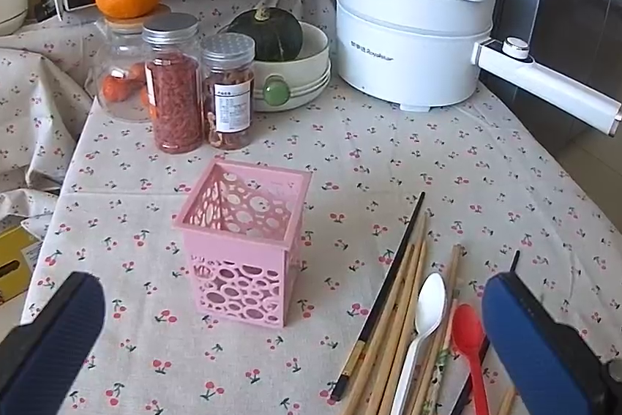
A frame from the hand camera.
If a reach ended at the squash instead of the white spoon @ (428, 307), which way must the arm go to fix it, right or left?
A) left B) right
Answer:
B
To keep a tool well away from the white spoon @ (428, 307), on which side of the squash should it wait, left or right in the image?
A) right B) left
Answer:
B
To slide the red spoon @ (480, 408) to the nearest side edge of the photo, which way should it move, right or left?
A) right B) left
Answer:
A
